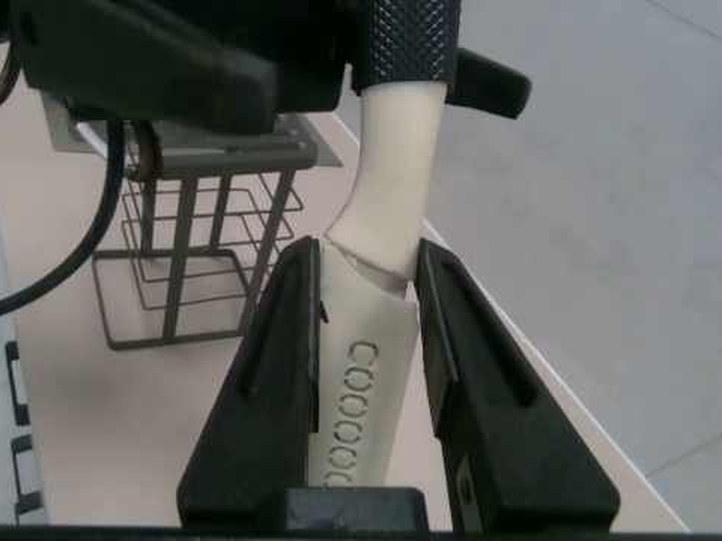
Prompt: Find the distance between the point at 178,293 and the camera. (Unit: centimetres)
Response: That's 41.5 cm.

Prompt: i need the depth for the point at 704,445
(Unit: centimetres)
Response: The camera is 56.0 cm from the point at 704,445.

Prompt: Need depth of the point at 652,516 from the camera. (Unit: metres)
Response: I'd say 0.598 m.

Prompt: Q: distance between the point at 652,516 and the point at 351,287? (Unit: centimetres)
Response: About 66.2 cm.

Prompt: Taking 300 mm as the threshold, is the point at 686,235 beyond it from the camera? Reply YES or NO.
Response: YES

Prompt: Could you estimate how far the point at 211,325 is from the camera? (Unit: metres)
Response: Its depth is about 0.519 m.

